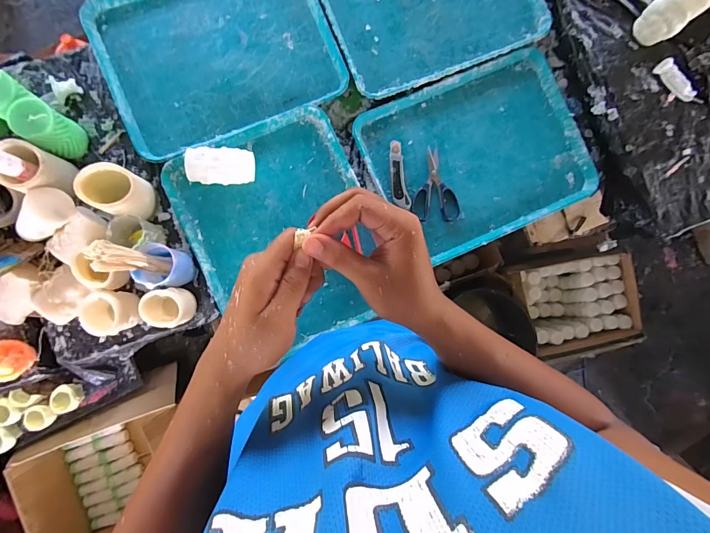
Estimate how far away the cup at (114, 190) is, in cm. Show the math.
Opposite edges: (76, 175), (156, 208)
Physical span ≈ 15.4 cm
Span in pixels = √((156 - 76)² + (208 - 175)²) = 87 px
Focal length ≈ 370 px
Depth = focal length · physical span / span in pixels = 370 · 15.4 / 87 = 65.5 cm
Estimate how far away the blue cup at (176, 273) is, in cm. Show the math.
Opposite edges: (130, 272), (197, 272)
Physical span ≈ 12.1 cm
Span in pixels = 197 - 130 = 67 px
Depth = focal length · physical span / span in pixels = 370 · 12.1 / 67 = 66.8 cm
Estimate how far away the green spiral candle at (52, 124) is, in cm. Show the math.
Opposite edges: (9, 108), (88, 149)
Physical span ≈ 16.1 cm
Span in pixels = √((88 - 9)² + (149 - 108)²) = 89 px
Depth = focal length · physical span / span in pixels = 370 · 16.1 / 89 = 66.9 cm
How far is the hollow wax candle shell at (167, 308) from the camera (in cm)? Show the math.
Opposite edges: (137, 308), (197, 308)
Physical span ≈ 10.9 cm
Span in pixels = 197 - 137 = 60 px
Depth = focal length · physical span / span in pixels = 370 · 10.9 / 60 = 67.2 cm
